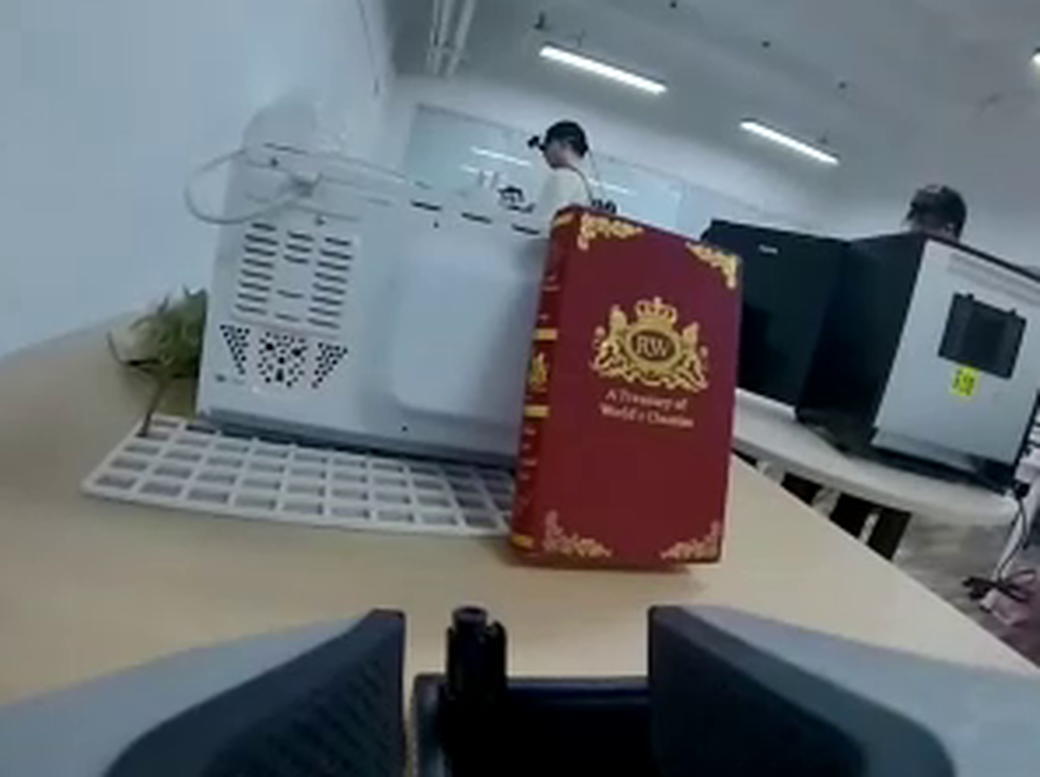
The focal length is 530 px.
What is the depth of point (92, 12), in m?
0.592
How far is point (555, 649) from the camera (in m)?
0.297
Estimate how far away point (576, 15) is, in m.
4.685
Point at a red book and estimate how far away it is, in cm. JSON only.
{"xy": [625, 393], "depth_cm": 41.2}
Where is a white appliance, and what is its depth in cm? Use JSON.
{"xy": [348, 313], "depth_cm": 44.8}
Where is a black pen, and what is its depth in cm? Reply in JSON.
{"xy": [477, 677], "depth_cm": 10.6}
